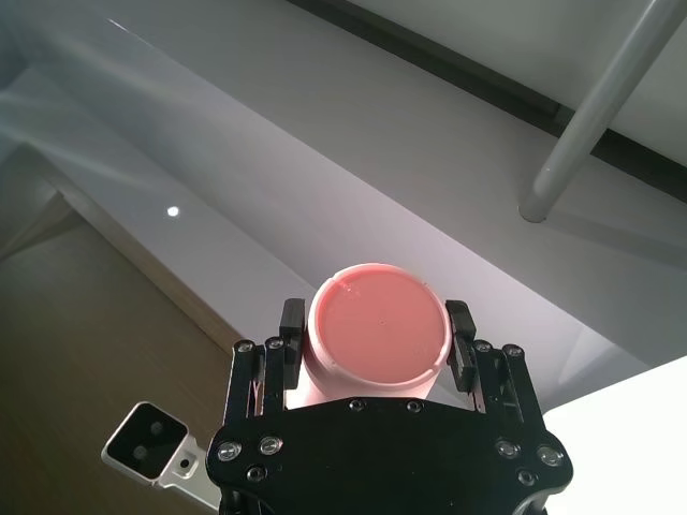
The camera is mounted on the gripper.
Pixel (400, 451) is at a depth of 4 inches.
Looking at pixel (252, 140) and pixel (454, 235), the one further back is pixel (252, 140).
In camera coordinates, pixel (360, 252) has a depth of 37 inches.
